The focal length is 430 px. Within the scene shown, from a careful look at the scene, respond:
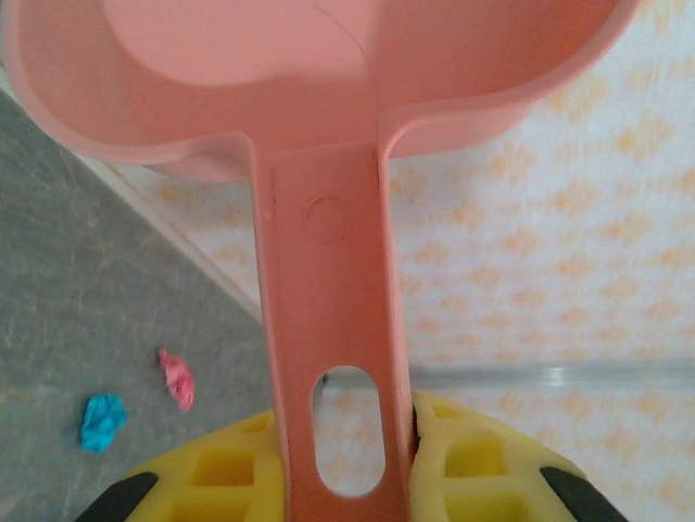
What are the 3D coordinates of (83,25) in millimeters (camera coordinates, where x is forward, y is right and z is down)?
(111, -68, -62)

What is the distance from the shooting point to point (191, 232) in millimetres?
653

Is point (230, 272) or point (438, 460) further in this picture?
point (230, 272)

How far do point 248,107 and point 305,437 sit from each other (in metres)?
0.087

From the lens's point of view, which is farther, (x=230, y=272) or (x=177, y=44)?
(x=230, y=272)

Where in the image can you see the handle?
(331, 325)

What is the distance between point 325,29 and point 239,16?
0.95 inches

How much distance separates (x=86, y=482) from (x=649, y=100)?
69.4cm

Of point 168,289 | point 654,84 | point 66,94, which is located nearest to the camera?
point 66,94

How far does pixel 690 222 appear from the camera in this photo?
50.9 cm

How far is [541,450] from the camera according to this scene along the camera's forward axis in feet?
0.217

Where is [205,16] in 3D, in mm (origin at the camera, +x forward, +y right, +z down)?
(118, -38, -68)

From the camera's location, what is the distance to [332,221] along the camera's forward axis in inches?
3.23

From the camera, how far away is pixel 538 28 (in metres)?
0.105

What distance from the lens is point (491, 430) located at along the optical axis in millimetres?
72

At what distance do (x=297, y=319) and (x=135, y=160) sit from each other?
45 mm

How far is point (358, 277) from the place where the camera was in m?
0.081

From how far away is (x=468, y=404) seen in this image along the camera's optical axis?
2.956 ft
